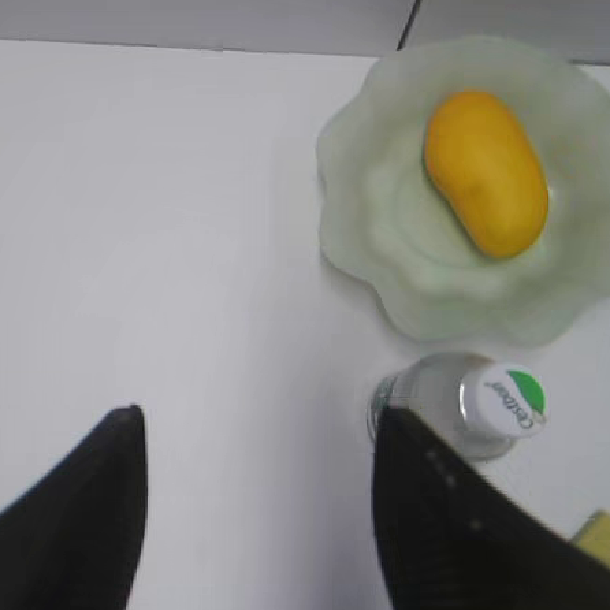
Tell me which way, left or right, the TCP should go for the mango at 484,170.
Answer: right
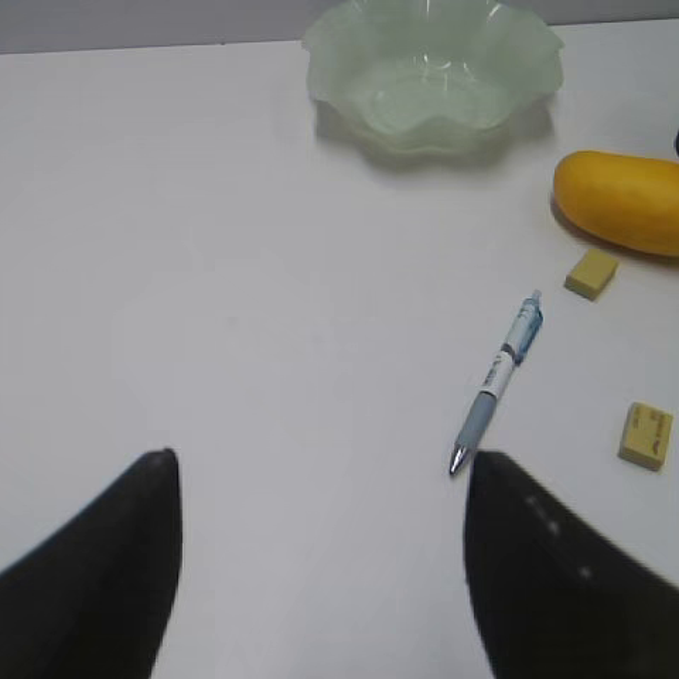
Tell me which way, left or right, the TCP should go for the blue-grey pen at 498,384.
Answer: right
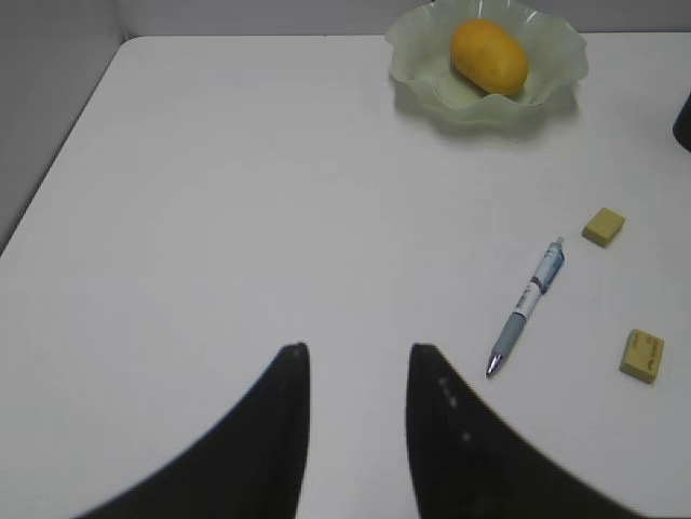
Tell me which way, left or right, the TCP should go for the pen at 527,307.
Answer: right
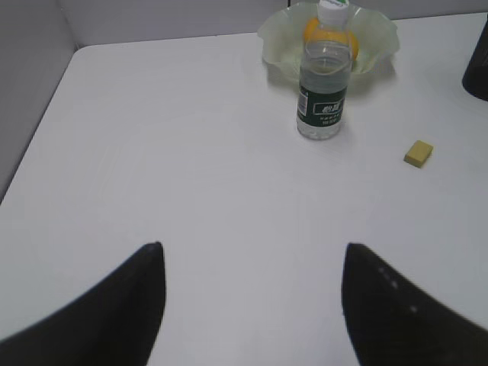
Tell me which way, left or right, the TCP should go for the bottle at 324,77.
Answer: right
